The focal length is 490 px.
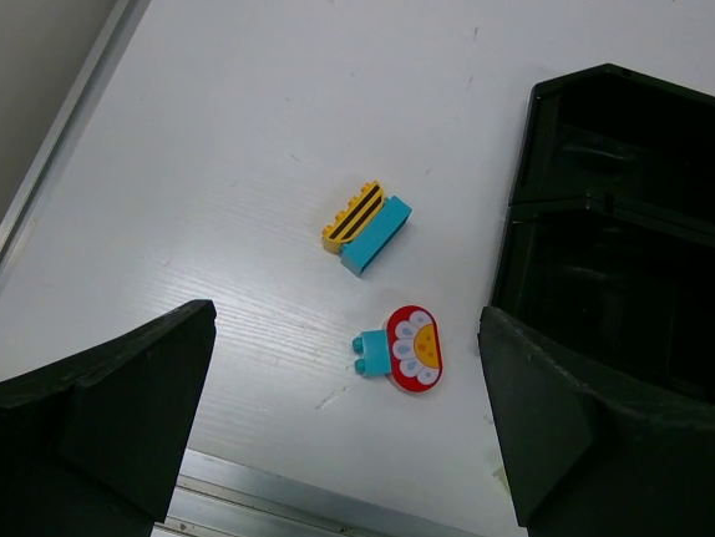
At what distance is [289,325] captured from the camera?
15.29 inches

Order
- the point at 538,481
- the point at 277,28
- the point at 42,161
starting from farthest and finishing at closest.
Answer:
the point at 277,28
the point at 42,161
the point at 538,481

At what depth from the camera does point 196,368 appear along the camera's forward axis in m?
0.14

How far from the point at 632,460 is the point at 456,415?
1.091ft

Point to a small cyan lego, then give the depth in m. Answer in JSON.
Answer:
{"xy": [373, 350], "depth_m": 0.358}

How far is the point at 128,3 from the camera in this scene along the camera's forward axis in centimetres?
45.4

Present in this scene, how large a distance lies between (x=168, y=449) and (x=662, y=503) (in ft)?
0.34

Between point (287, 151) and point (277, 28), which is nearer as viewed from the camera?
point (287, 151)

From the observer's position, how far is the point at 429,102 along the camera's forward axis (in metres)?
0.45

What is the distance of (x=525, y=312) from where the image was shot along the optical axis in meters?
0.37

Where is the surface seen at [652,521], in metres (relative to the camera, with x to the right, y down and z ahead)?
(0.039, 0.034, 0.064)

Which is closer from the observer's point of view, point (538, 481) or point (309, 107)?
point (538, 481)

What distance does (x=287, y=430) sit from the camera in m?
0.37

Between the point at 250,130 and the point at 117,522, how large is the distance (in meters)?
0.37

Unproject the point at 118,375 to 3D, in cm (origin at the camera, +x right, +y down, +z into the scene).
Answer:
(-4.6, 2.0, 9.4)

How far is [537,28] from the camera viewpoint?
47.6 cm

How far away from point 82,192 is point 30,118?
0.10 meters

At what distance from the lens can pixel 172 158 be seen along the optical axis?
0.41 m
